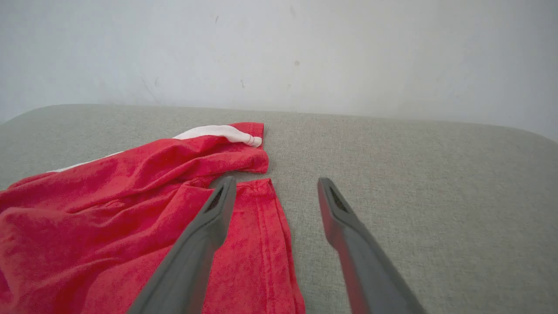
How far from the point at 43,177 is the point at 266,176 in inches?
9.11

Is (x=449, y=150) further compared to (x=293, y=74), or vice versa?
(x=293, y=74)

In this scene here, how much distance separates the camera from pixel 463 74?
0.382m

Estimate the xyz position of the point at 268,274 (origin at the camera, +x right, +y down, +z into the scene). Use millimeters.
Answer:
(-7, 90, 162)

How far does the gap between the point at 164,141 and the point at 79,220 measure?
0.114 metres

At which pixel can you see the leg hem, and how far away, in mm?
(262, 226), 194 mm

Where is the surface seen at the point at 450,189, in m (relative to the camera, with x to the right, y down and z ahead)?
(0.185, 0.036, 0.224)

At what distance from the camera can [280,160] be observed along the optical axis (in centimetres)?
26.7

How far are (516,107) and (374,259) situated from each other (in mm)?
564

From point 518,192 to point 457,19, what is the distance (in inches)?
11.17

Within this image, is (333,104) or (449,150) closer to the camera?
(449,150)

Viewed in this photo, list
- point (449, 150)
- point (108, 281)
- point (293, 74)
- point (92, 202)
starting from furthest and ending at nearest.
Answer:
1. point (293, 74)
2. point (449, 150)
3. point (92, 202)
4. point (108, 281)

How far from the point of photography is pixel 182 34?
43.8cm

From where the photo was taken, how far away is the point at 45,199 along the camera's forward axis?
20.3cm

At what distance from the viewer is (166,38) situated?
0.450 m

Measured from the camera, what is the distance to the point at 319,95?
1.544 ft

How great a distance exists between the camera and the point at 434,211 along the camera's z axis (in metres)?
0.204

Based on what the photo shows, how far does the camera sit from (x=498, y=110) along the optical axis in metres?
0.407
